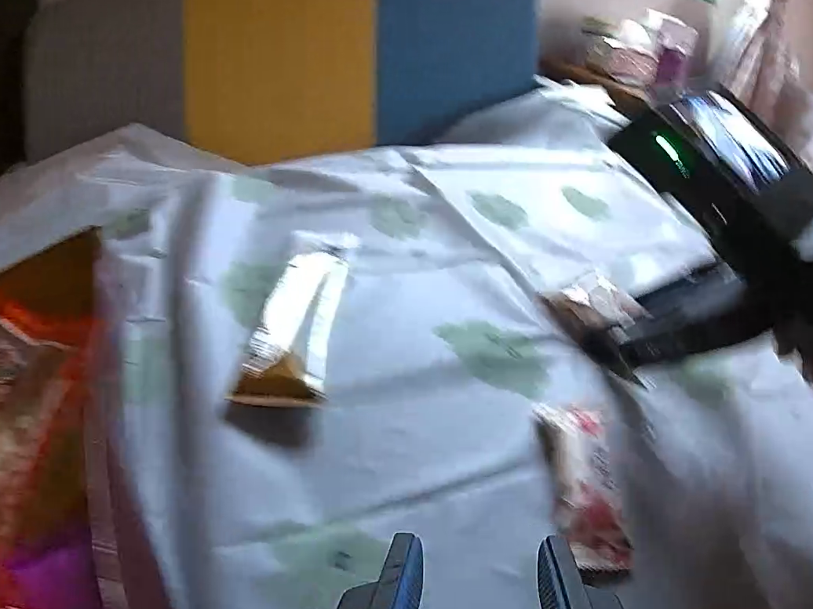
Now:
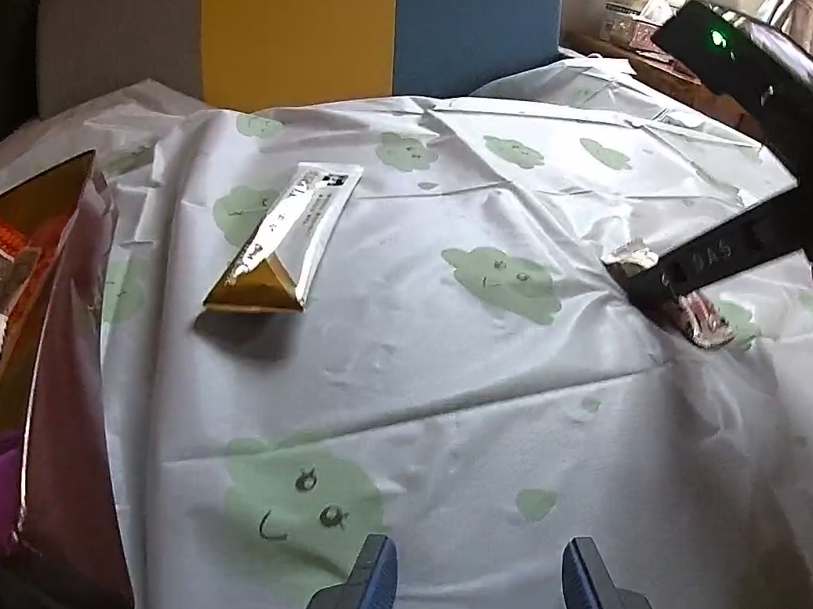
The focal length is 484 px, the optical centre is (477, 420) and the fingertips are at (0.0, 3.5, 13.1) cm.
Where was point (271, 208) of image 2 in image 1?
[275, 286]
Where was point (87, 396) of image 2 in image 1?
[126, 481]
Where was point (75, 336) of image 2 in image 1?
[108, 424]
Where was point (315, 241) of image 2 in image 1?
[321, 324]
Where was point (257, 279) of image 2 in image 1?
[275, 371]
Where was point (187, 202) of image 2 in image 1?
[194, 280]
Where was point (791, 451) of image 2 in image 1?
[756, 496]
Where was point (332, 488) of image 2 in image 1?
[363, 565]
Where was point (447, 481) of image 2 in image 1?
[459, 552]
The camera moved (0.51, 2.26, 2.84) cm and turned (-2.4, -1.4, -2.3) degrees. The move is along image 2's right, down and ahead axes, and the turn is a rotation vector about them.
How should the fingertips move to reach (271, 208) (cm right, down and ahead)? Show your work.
Same point in image 1: (275, 286)
Lens distortion: too large to triangulate
Depth by eye ≈ 21.8 cm
Right of the camera ≈ -10.7 cm
Down from the camera ≈ -11.0 cm
Offset = (right, down, depth) - fingertips = (-10.7, -11.0, 21.8) - (0.0, 3.5, 13.1) = (-10.7, -14.5, 8.7) cm
Between the fingers? no
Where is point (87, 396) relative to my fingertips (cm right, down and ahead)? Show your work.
Same point in image 1: (126, 481)
Lens distortion: too large to triangulate
Depth by eye ≈ 12.9 cm
Right of the camera ≈ -13.7 cm
Down from the camera ≈ -0.9 cm
Offset = (right, down, depth) - fingertips = (-13.7, -0.9, 12.9) - (0.0, 3.5, 13.1) = (-13.7, -4.4, -0.2) cm
Between the fingers? no
